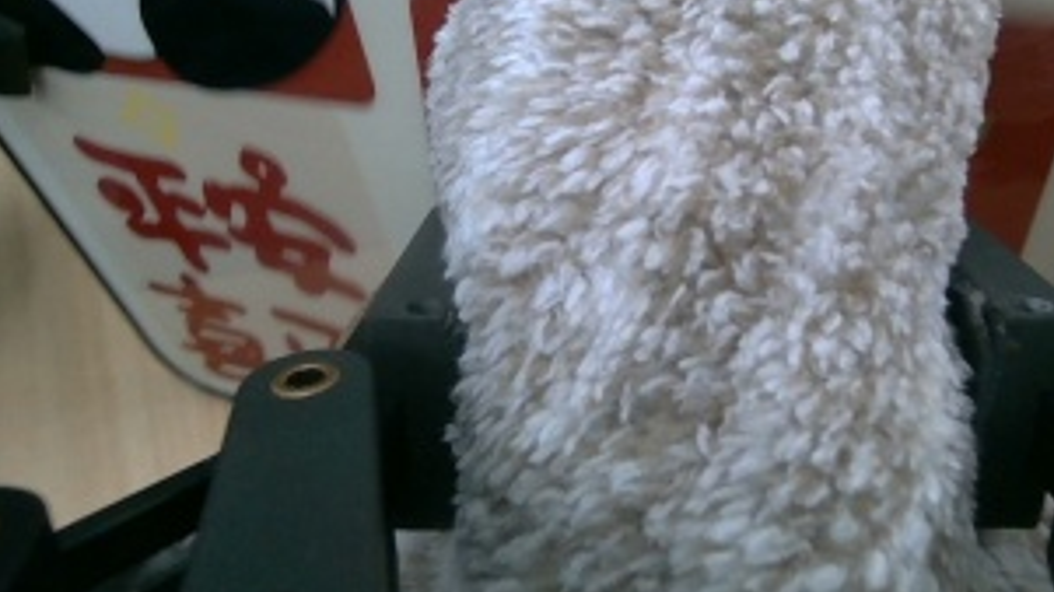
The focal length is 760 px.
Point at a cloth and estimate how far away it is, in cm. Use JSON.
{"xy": [709, 187], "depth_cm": 7.0}
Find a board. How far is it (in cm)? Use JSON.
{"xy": [236, 134], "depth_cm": 20.2}
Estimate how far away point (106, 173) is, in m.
0.230
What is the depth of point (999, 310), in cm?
7.3
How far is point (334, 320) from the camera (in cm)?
24.2
